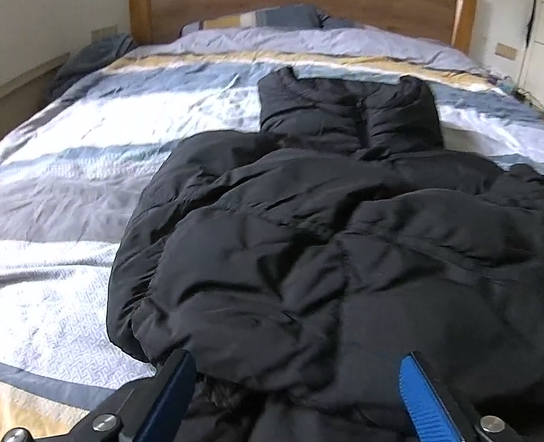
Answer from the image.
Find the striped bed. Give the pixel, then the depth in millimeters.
18,250, 325 mm

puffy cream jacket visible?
no

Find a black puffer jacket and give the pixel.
362,266

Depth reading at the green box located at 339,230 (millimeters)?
green box not found

